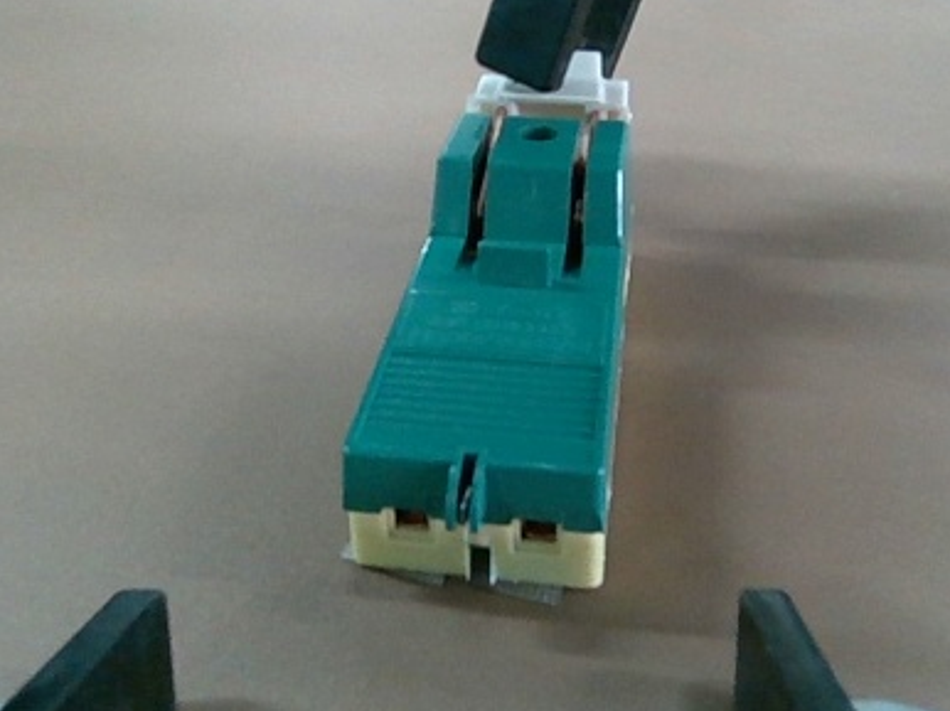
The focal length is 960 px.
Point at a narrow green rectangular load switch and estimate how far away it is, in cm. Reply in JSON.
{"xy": [481, 446], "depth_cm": 15.6}
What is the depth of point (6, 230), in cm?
27.7
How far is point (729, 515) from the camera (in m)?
0.182
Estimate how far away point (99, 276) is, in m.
0.255
